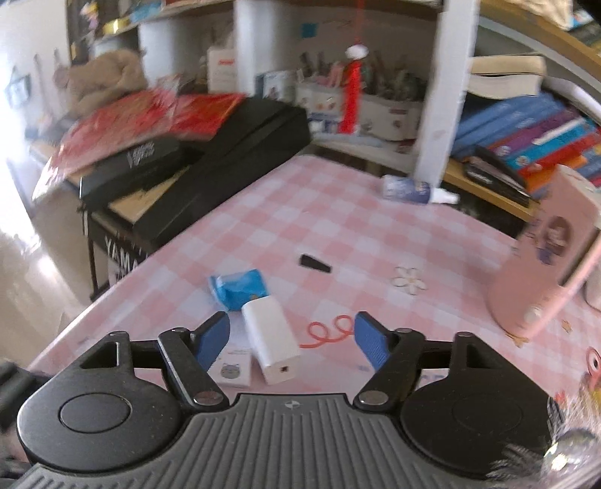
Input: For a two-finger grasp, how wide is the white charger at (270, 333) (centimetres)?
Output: The white charger at (270, 333): about 2.8 centimetres.
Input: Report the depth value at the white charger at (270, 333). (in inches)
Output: Somewhere near 6.9 inches.
